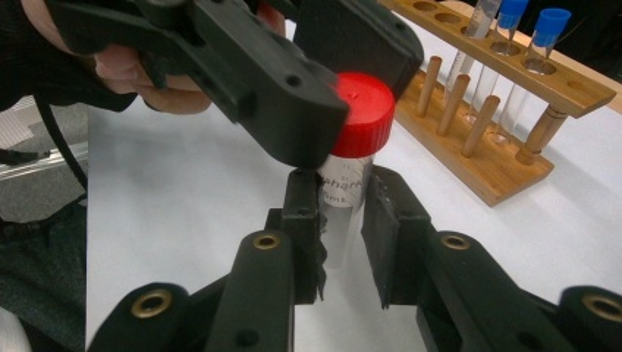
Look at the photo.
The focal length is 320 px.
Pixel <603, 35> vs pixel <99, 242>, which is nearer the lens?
Pixel <99, 242>.

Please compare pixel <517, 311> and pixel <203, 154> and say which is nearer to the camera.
Pixel <517, 311>.

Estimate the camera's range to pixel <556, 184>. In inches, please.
10.5 inches.

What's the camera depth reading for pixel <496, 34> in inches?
9.5 inches.

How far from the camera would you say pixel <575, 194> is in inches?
10.2 inches.

